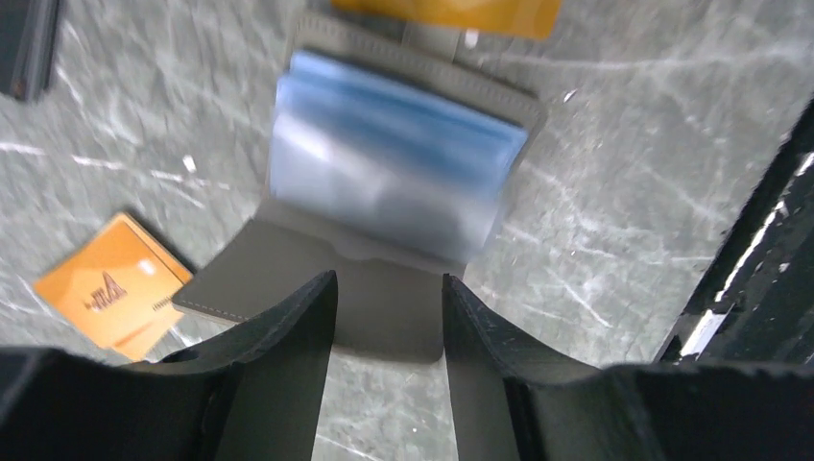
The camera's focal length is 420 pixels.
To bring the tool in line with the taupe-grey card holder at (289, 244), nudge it left.
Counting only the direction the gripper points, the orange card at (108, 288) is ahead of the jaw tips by 1.6in.
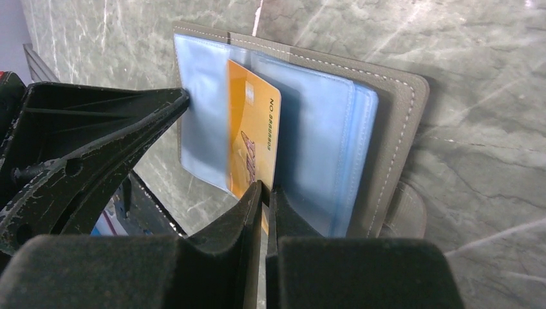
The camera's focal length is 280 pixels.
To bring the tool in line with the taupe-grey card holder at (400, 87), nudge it right.
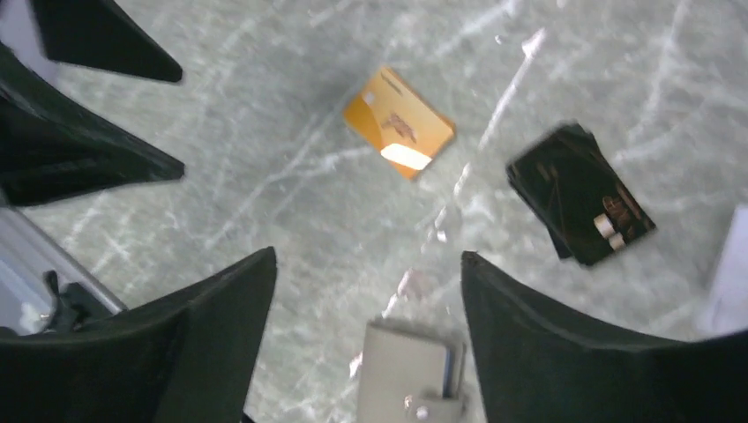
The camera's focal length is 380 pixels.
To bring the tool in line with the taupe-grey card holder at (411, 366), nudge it right.
